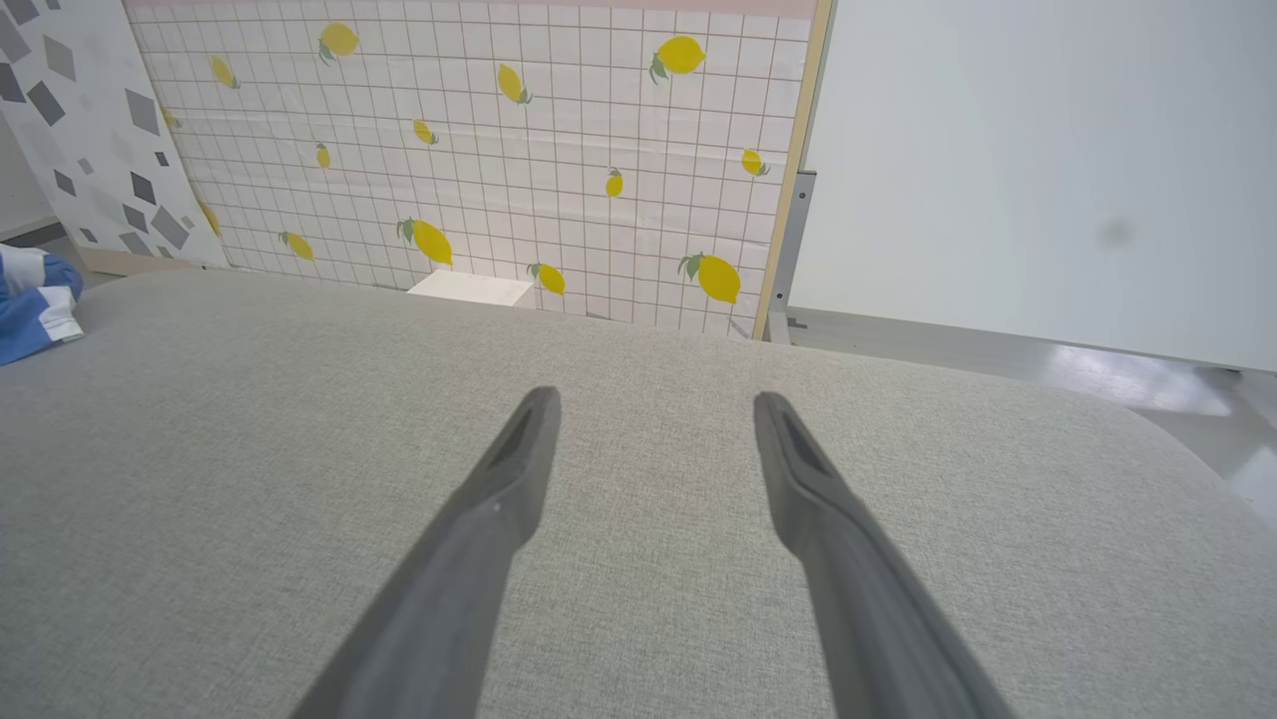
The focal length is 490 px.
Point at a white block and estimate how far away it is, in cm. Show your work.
Location: (490, 288)
Edge pixels: (422, 281), (535, 296)
Span in the image = √((535 - 422)² + (296 - 281)²) = 114 px
Real span ≈ 23.3 cm
Depth = focal length × real span / span in the image = 490 × 23.3 / 114 = 100.1 cm
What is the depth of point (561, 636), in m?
0.215
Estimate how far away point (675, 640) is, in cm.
21.6
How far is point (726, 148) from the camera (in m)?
0.799
